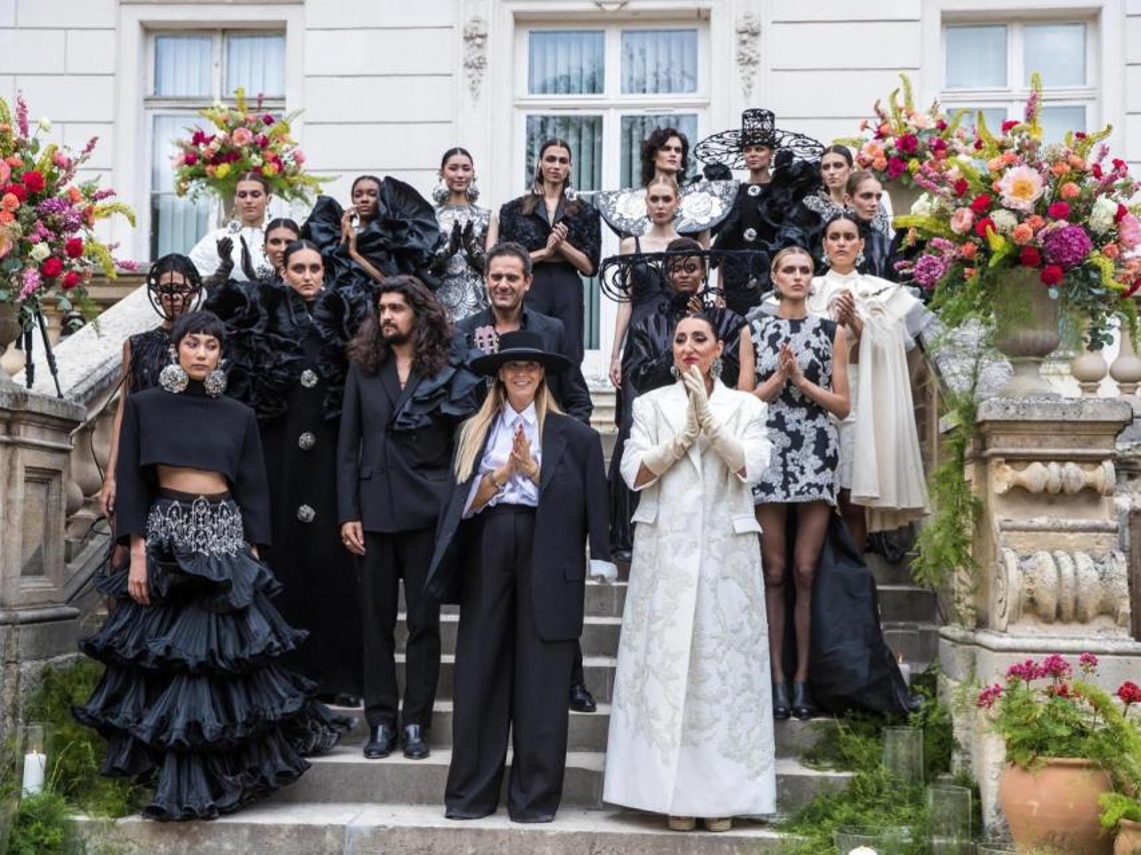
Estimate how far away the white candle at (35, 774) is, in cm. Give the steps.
Edges: (34, 751), (30, 796)
Real size ≈ 18.4 cm
Size in the image = √((34 − 30)² + (796 − 751)²) = 45 px
Focal length ≈ 1480 px
Depth = focal length × real size ÷ size in the image = 1480 × 18.4 ÷ 45 = 605.2 cm
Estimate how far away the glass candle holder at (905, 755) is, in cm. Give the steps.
Edges: (904, 725), (905, 783)
Real size ≈ 22.8 cm
Size in the image = √((905 − 904)² + (783 − 725)²) = 58 px
Depth = focal length × real size ÷ size in the image = 1480 × 22.8 ÷ 58 = 581.8 cm
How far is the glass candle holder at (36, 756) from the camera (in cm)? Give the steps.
Edges: (37, 723), (32, 796)
Real size ≈ 29.6 cm
Size in the image = √((37 − 32)² + (796 − 723)²) = 73 px
Depth = focal length × real size ÷ size in the image = 1480 × 29.6 ÷ 73 = 600.1 cm
